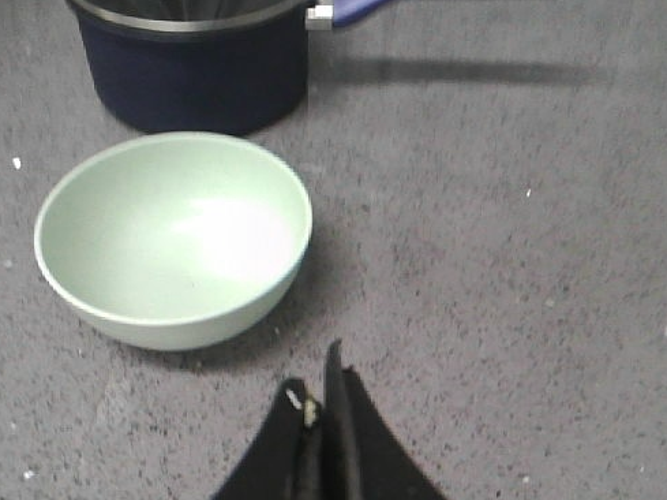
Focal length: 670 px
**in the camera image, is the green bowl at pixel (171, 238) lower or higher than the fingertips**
The green bowl at pixel (171, 238) is higher in the camera image.

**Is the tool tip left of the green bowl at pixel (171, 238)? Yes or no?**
No

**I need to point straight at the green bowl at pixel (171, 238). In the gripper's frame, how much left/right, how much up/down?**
Go 8.5 cm to the left and 6.4 cm down.

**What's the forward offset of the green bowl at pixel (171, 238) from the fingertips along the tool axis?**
27.0 cm or so.

